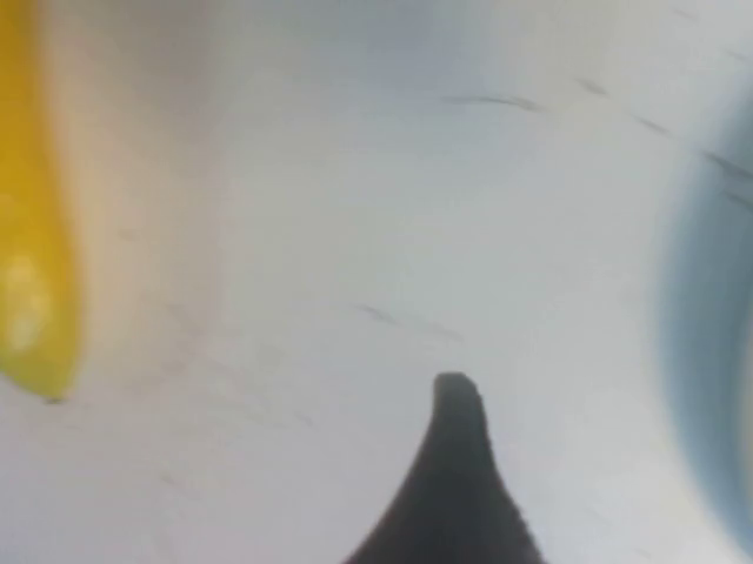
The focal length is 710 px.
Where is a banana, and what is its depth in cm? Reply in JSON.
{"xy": [30, 247], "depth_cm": 19.1}
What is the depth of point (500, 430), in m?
0.220
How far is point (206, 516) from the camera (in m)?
0.231
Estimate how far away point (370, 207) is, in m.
0.207
